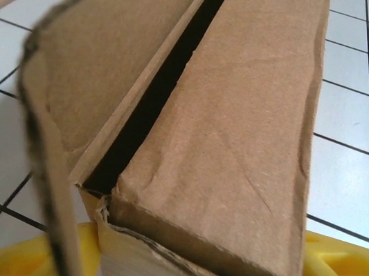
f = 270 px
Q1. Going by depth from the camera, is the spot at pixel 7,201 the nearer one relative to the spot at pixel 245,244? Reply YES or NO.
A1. NO

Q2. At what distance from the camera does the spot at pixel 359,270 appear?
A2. The scene depth at the spot at pixel 359,270 is 7.0cm.

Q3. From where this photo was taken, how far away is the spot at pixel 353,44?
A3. The photo places the spot at pixel 353,44 at a depth of 42.0cm.

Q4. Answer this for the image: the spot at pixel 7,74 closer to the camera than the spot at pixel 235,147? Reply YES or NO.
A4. NO

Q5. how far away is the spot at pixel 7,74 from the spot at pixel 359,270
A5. The distance from the spot at pixel 359,270 to the spot at pixel 7,74 is 34.6cm.

